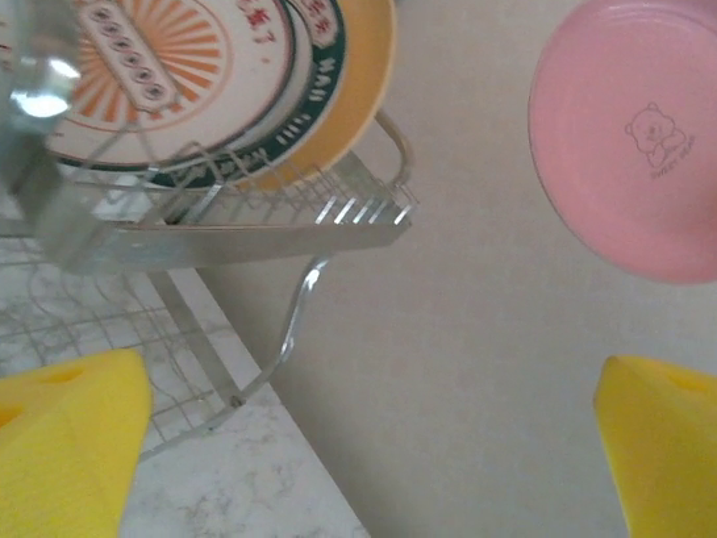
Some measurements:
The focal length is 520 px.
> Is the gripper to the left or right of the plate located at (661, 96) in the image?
Left.
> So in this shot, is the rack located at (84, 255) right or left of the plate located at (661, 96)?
Left.
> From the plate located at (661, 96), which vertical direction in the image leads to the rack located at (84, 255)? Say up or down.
Down.
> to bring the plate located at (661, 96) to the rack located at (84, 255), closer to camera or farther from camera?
Closer.
